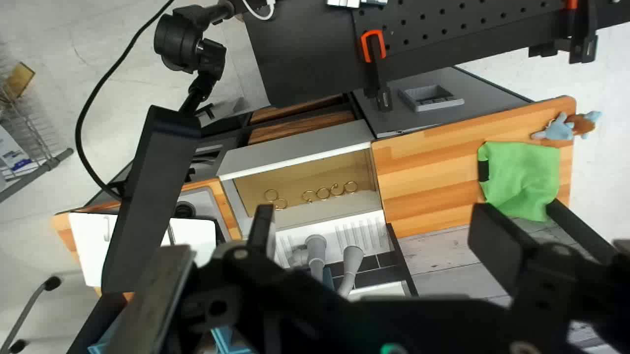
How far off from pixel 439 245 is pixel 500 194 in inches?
7.04

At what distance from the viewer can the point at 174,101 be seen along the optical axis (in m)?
1.338

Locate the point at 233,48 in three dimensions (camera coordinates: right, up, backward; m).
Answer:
(-0.286, 0.452, -1.259)

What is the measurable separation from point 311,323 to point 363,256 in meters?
0.832

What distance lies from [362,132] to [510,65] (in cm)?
81.6

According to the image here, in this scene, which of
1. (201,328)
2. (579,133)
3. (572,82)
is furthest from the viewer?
(572,82)

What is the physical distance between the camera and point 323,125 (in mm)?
1013

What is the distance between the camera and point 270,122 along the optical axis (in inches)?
45.45

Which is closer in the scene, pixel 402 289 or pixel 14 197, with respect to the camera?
pixel 402 289

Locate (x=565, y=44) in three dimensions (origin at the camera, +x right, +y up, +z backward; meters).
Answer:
(0.356, 0.192, -0.515)

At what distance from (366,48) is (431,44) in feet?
0.313

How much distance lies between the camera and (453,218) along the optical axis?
33.42 inches

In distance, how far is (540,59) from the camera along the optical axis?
1.307 m

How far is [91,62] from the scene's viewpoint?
4.131 feet

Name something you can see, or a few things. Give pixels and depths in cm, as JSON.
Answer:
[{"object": "toy", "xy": [563, 128], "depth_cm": 73.0}, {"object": "green towel", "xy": [524, 174], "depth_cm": 80.7}, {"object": "counter", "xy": [423, 169], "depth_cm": 79.1}, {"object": "sink", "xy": [334, 209], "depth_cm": 87.8}]

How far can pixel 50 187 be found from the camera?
1498mm

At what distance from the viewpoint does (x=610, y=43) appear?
50.71 inches

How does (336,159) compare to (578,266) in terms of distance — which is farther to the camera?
(336,159)
